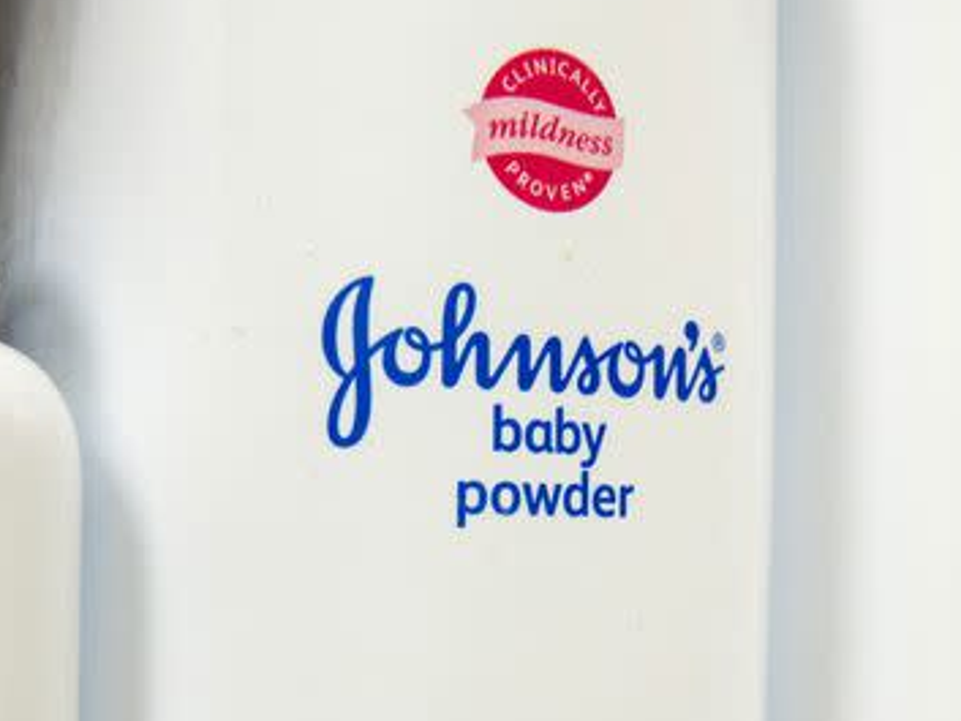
Guess how far the red circular seal @ x=548, y=129 is from the lens. [centimeters] Round it. Format: JSON Answer: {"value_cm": 44}
In this image, is the red circular seal @ x=548, y=129 narrower than 0.81 centimetres? Format: JSON Answer: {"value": false}
